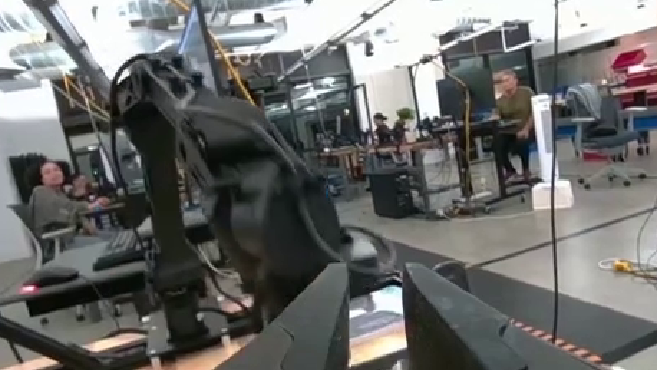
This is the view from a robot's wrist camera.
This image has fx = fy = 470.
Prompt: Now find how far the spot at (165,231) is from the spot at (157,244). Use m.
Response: 0.027

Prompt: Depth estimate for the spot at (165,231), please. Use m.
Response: 0.647

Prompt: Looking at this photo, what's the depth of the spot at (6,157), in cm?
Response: 481.0

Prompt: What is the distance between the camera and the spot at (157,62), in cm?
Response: 49.0

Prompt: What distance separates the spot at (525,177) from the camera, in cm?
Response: 428.8

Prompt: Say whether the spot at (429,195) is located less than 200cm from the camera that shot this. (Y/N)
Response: N

